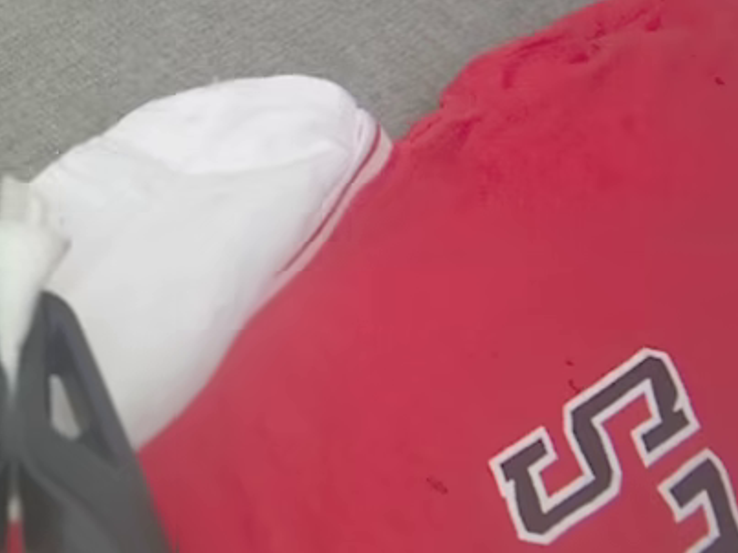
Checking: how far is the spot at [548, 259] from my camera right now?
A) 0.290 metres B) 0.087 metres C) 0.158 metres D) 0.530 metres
A
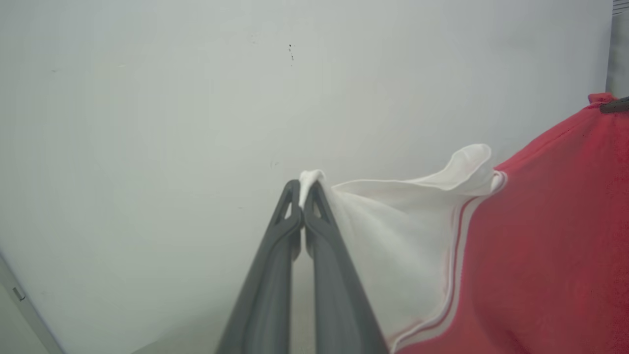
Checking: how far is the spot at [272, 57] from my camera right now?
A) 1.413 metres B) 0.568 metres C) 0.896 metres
B
